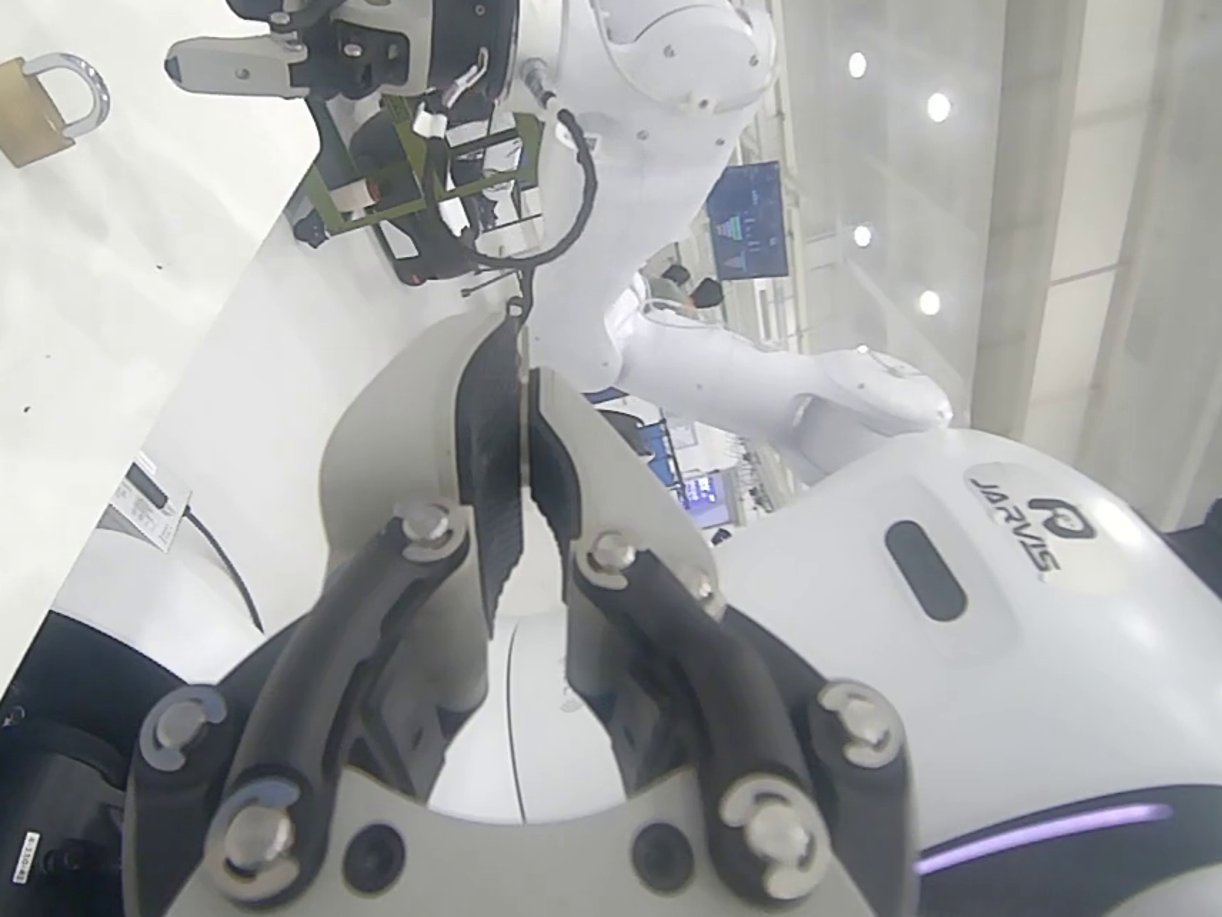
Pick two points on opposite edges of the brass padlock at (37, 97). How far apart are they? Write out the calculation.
Real size ≈ 4.6 cm
Opposite edges: (22, 59), (60, 151)
Size in pixels = √((60 - 22)² + (151 - 59)²) = 100 px
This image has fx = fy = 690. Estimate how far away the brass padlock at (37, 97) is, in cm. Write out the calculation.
Depth = focal length · real size / size in pixels = 690 · 4.6 / 100 = 31.7 cm
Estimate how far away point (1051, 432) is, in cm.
463.5
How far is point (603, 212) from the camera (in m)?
0.402
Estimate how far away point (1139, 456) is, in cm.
403.3
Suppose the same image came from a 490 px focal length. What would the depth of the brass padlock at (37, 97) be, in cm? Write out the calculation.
Depth = focal length · real size / size in pixels = 490 · 4.6 / 100 = 22.5 cm
